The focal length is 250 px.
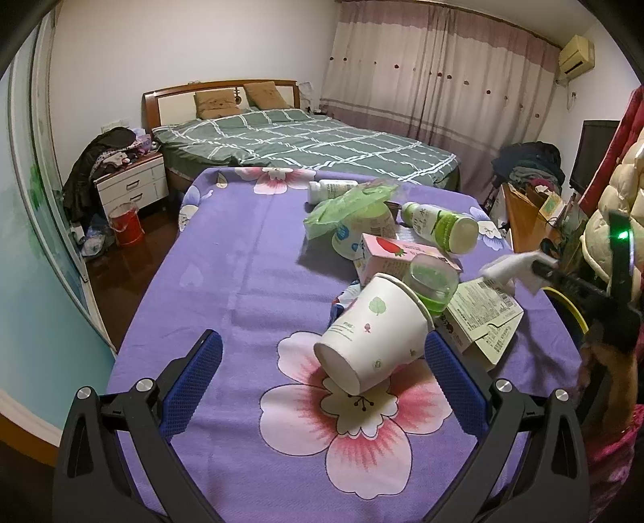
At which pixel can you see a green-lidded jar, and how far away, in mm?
[433, 281], 202 mm

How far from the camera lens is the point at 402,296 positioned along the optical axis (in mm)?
197

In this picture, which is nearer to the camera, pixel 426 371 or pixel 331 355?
pixel 331 355

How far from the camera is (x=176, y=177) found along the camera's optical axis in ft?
5.025

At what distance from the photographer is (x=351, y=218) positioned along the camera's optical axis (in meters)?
0.292

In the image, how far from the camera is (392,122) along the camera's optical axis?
2.715 m

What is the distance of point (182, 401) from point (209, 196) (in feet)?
1.421

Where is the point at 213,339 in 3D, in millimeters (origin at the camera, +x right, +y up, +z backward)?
(-47, -33, -100)

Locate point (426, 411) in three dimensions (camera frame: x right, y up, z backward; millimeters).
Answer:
(94, -128, -175)

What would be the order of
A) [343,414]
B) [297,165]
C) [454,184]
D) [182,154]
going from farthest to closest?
[454,184]
[182,154]
[297,165]
[343,414]

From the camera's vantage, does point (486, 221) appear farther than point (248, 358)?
Yes

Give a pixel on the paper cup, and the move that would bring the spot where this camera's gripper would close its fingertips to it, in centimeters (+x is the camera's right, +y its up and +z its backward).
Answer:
[374,334], offset (4.0, -1.5, -4.2)

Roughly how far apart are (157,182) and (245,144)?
0.843 meters

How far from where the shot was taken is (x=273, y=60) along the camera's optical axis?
6.914 ft

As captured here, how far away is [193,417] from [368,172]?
1145 millimetres

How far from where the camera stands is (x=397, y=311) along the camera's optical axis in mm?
188

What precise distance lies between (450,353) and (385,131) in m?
3.375

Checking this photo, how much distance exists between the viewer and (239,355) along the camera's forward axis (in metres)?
0.204

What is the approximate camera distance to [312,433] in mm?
159
